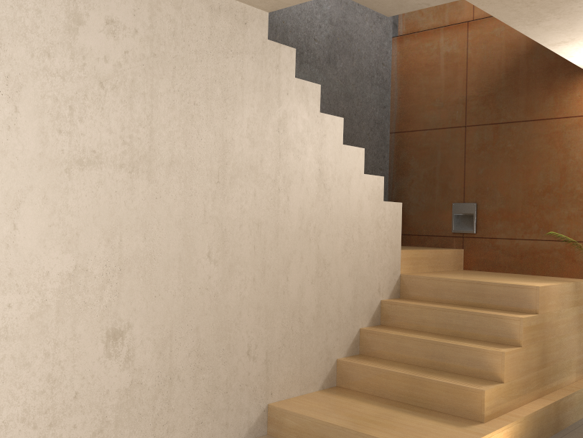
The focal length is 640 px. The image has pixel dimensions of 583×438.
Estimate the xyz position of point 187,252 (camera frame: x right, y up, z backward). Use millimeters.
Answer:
(-545, -173, -3344)

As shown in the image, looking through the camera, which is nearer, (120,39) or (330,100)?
(120,39)

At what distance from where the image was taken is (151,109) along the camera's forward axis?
3155 millimetres

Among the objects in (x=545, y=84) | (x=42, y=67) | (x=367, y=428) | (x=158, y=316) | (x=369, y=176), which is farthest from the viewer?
(x=545, y=84)

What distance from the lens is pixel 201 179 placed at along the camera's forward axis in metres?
3.40

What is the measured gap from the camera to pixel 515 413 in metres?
3.80

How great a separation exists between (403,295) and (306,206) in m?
1.27

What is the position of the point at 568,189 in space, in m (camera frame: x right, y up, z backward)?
(2.17, 0.23, -5.00)

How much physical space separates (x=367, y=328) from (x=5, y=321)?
2547 millimetres

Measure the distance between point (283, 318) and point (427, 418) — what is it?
3.28 ft

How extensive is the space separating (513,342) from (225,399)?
1818 mm

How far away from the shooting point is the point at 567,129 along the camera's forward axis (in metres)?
5.02

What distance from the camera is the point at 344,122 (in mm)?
5615

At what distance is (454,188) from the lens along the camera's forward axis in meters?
5.66

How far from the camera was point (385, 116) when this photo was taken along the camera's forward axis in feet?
20.0

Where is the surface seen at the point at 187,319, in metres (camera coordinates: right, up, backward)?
(-0.55, -0.53, -3.35)

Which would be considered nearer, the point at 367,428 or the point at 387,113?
the point at 367,428

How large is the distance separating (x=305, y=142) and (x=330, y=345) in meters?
1.35

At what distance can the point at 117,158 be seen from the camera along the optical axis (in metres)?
3.02

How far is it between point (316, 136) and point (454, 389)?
175 cm

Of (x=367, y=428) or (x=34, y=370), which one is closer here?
(x=34, y=370)

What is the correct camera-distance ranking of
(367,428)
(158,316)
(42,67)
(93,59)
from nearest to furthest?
(42,67) → (93,59) → (158,316) → (367,428)

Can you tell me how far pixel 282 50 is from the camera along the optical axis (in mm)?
3848
